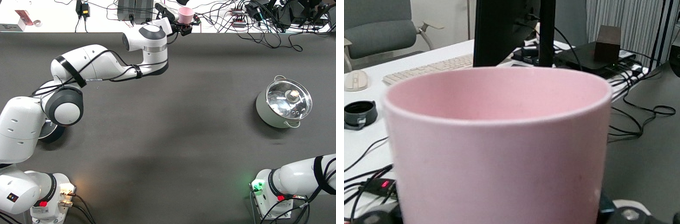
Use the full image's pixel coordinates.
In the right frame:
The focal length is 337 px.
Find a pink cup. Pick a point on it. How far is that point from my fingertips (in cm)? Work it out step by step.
Where the fingertips would meet: pixel (512, 194), depth ≈ 16.4 cm
Pink cup: pixel (502, 167), depth ≈ 7.5 cm
Forward = object depth - fingertip depth = 7.5 - 16.4 = -8.9 cm
Right of the fingertips ≈ 0.3 cm
Down from the fingertips ≈ -4.0 cm
Total distance = √(forward² + right² + down²) = √((-8.9)² + 0.3² + (-4.0)²) = 9.8 cm
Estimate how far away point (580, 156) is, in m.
0.084
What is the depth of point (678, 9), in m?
1.126
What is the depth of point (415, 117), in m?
0.076
